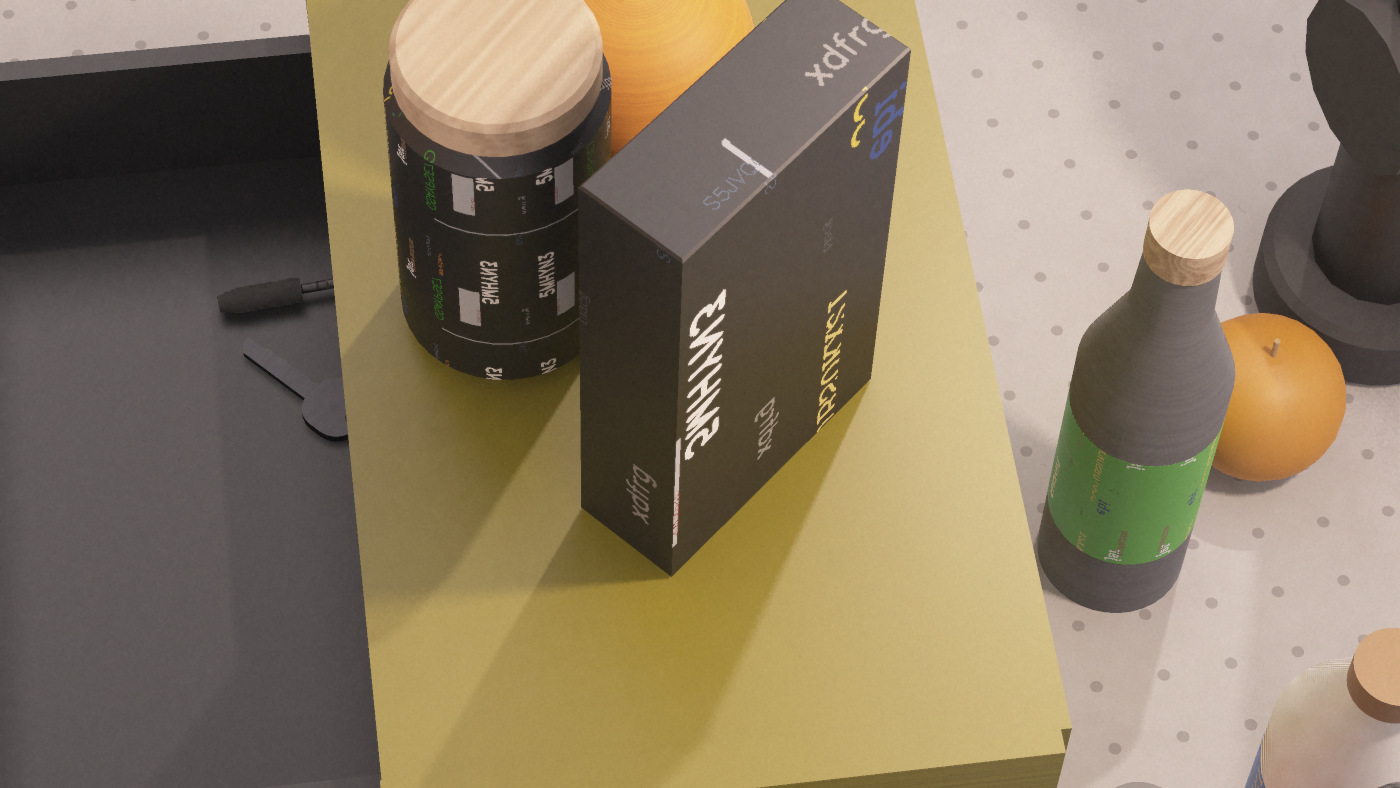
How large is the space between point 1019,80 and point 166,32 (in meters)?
0.383

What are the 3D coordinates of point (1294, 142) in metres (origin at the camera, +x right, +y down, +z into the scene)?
(0.263, -0.111, 1.526)

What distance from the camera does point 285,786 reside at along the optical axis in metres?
1.047

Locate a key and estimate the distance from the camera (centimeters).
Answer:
(314, 395), 119.0 centimeters

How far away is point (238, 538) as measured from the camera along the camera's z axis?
1.163 meters

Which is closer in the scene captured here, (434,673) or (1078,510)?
(434,673)

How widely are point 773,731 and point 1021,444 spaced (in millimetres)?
435

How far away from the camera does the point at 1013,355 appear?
146.2 centimetres

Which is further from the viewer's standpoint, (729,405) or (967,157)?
(967,157)

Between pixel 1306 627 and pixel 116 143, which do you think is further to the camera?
pixel 1306 627

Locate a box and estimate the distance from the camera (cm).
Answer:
(735, 274), 94.5 cm

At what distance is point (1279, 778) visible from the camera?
1.212 meters

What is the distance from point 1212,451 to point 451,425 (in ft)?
1.187

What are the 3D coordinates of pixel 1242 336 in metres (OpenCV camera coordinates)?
(0.220, -0.023, 1.396)

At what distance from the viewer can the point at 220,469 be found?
46.36 inches

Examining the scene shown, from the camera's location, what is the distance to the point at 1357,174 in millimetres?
1384

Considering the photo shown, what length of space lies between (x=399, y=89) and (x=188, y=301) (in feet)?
0.825

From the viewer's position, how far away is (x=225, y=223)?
1232 mm

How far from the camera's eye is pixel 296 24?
5.079ft
